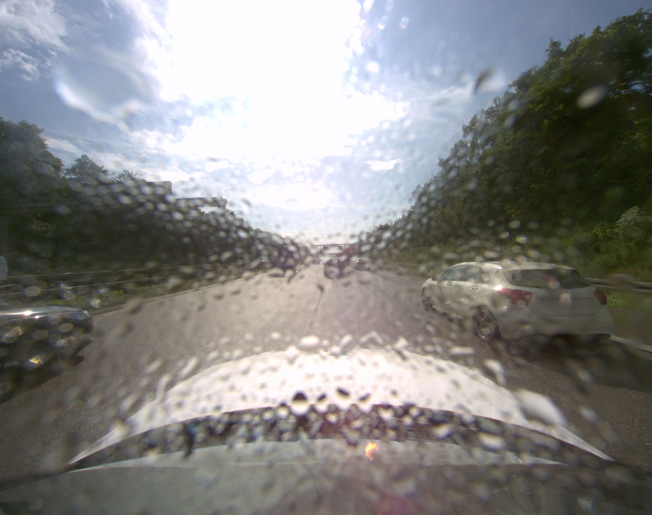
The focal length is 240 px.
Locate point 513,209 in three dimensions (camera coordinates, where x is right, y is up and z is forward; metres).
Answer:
(15.21, 3.87, 20.33)

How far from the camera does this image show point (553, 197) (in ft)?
53.1

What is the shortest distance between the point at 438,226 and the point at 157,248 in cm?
5365

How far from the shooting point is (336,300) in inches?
340

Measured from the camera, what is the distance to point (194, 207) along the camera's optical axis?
2067cm

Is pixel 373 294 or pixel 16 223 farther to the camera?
pixel 16 223

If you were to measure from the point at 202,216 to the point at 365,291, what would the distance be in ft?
217

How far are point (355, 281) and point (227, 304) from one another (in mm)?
8951

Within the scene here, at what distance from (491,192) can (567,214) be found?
21.3 ft

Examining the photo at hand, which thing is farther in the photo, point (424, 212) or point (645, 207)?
point (424, 212)

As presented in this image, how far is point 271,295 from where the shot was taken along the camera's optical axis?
10.3m

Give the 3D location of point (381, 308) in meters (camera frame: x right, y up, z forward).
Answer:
(1.49, -1.52, 7.17)

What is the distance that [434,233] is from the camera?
3383 cm

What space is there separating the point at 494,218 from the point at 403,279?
15.0 m

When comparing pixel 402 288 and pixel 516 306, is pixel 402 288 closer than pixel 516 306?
No

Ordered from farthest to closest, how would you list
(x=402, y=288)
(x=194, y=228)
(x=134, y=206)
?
(x=194, y=228) → (x=134, y=206) → (x=402, y=288)

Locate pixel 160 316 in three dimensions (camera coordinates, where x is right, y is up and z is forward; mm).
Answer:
(-4535, -1595, 6509)

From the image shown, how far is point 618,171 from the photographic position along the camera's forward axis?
532 inches

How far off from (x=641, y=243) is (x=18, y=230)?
52082 millimetres

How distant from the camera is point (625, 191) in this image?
13514 mm

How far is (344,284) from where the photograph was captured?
541 inches

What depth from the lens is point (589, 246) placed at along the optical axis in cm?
1188

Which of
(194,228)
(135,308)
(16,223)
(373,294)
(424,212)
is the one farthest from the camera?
(194,228)
